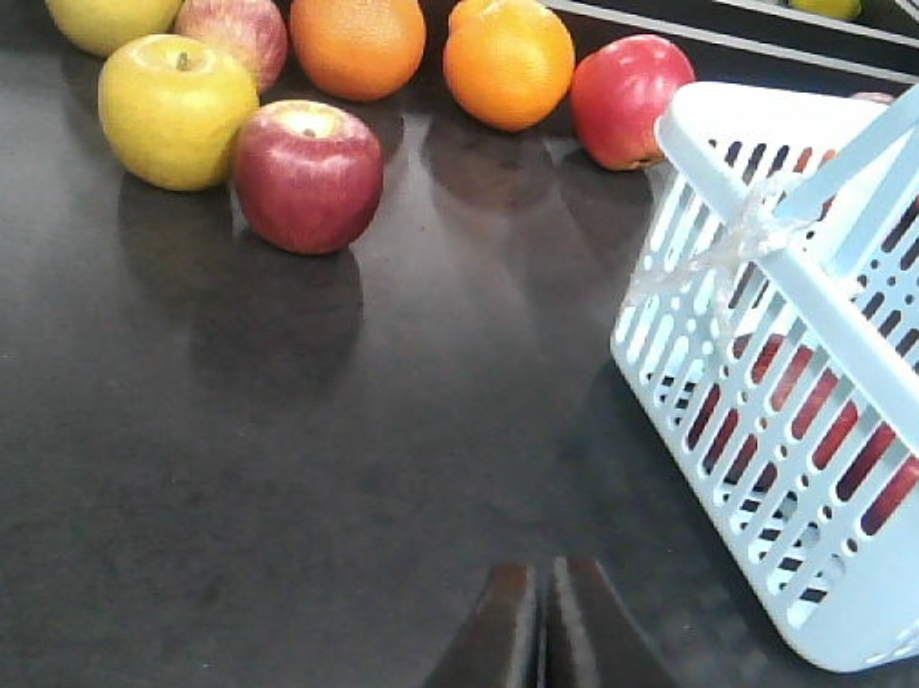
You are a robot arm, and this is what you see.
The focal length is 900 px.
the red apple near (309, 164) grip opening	3.0 inches
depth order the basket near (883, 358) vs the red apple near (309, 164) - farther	the red apple
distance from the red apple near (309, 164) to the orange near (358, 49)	7.3 inches
